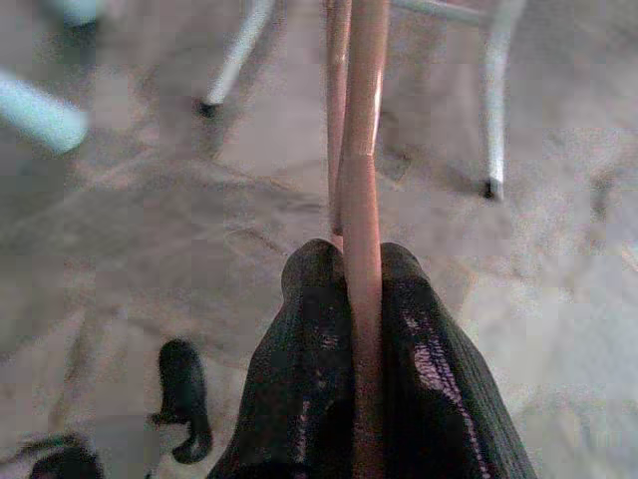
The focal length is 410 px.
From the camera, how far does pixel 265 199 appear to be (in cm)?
69.0

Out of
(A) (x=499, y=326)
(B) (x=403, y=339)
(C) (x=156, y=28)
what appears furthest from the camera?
(C) (x=156, y=28)

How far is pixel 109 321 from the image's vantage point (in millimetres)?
685

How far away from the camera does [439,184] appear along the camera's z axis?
0.68m

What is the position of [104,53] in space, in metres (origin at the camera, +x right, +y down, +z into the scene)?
(-0.430, -0.364, 0.802)

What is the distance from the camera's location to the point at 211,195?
701mm

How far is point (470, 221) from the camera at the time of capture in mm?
668

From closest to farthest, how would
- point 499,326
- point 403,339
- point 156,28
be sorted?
point 403,339 < point 499,326 < point 156,28

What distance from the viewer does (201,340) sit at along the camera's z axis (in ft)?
2.17

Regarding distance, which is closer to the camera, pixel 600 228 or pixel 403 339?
pixel 403 339

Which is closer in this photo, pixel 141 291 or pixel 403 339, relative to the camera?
pixel 403 339

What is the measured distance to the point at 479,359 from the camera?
0.06 metres

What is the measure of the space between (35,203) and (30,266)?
127 millimetres

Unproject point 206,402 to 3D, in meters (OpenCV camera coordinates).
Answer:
(-0.180, 0.269, 0.646)

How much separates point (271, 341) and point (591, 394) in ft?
2.46

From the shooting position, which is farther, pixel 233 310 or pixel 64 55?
pixel 64 55

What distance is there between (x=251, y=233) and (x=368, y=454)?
2.087 feet

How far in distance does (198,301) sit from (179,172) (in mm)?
234

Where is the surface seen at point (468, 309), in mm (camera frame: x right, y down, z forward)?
(241, 120, 650)

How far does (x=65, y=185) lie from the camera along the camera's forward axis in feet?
2.54

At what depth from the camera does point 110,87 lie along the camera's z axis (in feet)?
2.60

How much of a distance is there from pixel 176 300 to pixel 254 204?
208 mm

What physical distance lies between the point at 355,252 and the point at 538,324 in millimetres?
683
